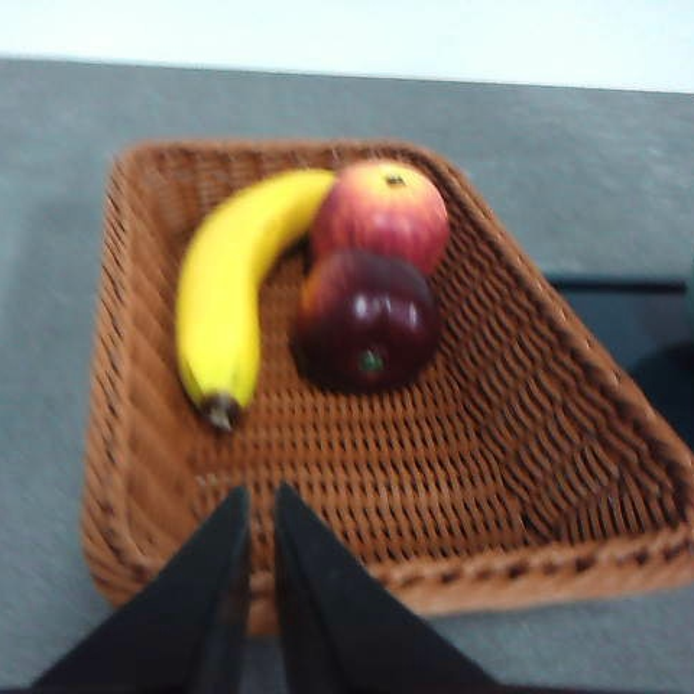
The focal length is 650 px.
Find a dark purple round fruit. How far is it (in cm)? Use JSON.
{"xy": [366, 320], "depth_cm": 27.1}
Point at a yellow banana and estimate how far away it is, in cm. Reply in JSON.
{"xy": [224, 289], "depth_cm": 28.5}
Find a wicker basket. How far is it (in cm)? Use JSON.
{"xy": [483, 435], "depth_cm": 28.6}
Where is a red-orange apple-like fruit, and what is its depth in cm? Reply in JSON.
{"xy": [382, 216], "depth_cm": 31.0}
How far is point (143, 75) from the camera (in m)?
0.635
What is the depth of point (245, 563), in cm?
10.5
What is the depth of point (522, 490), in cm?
26.3
